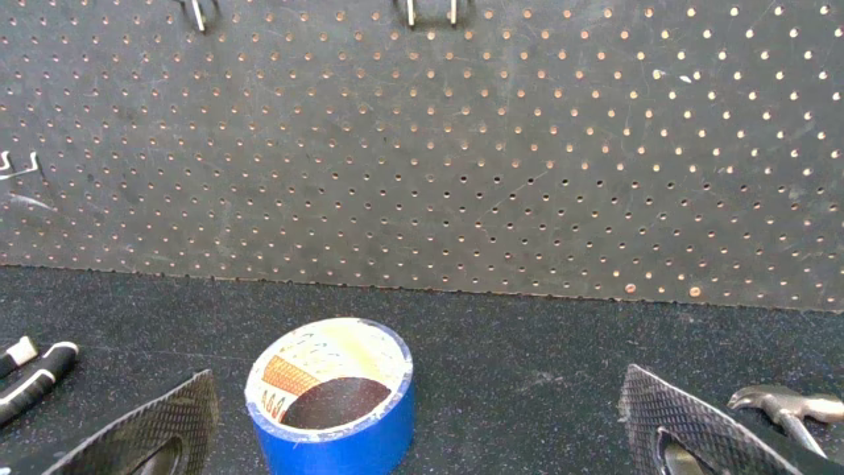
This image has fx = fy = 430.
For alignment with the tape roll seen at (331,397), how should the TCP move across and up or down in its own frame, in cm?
6.0cm to the left / 15.1cm down
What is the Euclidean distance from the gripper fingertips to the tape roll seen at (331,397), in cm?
20.6cm
